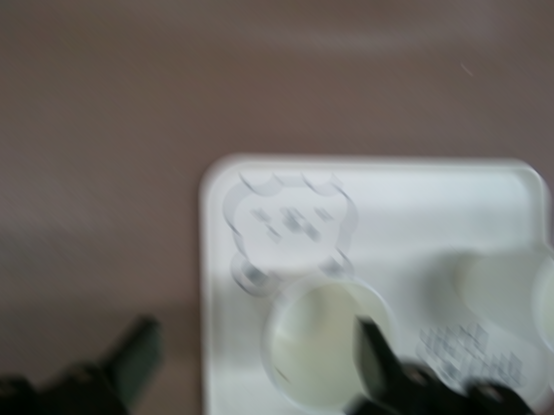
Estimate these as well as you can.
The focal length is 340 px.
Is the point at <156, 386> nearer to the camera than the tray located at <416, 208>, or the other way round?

point at <156, 386>

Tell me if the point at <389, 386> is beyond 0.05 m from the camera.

yes

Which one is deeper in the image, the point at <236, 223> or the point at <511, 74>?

point at <511, 74>

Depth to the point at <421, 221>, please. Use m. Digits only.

0.290

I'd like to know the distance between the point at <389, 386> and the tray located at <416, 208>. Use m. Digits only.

0.216

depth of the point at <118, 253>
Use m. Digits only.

0.244

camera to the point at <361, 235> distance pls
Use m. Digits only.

0.279

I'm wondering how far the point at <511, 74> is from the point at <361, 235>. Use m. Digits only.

0.219

